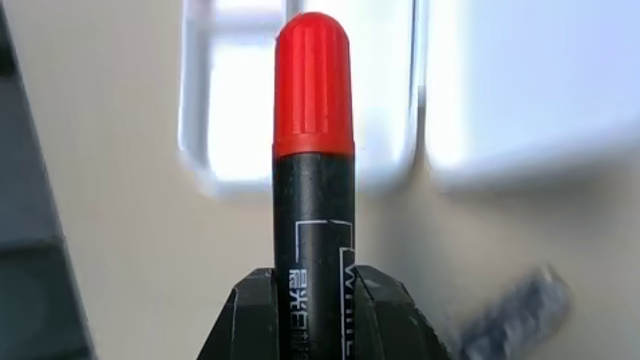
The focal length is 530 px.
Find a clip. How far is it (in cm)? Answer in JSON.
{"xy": [509, 320], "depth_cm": 18.9}
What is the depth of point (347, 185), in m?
0.117
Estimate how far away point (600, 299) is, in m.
0.187
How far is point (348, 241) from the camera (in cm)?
11.6
